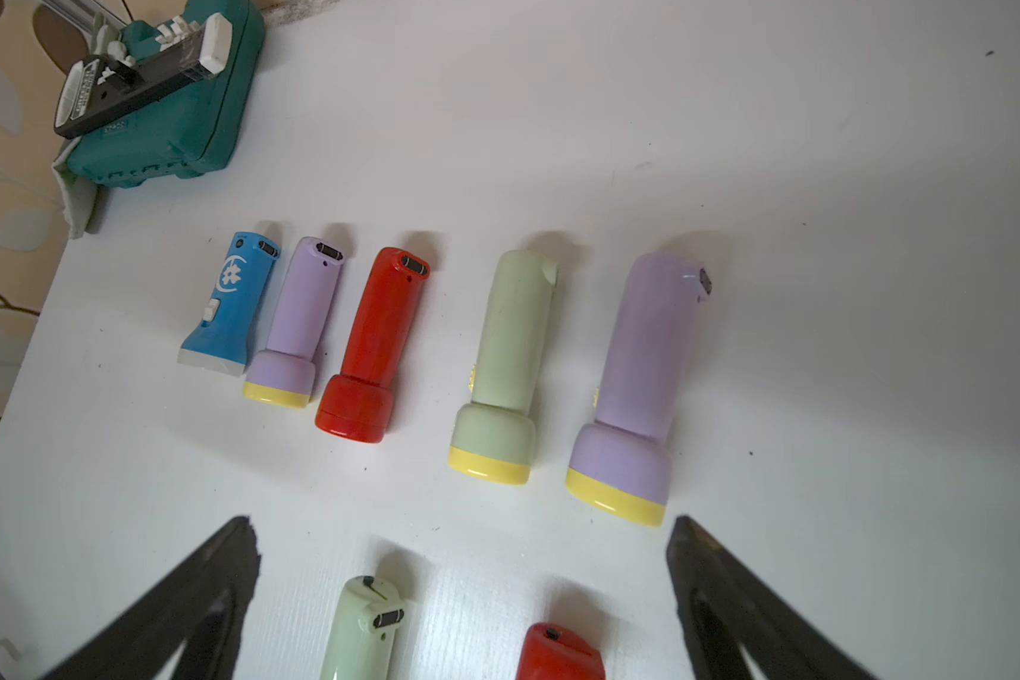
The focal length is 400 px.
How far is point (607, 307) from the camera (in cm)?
23.6
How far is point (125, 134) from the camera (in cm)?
42.6
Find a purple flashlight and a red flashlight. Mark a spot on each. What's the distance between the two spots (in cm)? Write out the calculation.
Purple flashlight: at (620, 460), depth ≈ 18.4 cm
Red flashlight: at (354, 410), depth ≈ 25.5 cm
Offset in the image plane ≈ 14.1 cm
Depth offset = 25.5 - 18.4 = 7.1 cm
Straight-line distance = sqrt(offset in the image plane^2 + depth offset^2) = sqrt(14.1^2 + 7.1^2) = 15.8 cm
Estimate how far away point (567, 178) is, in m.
0.27
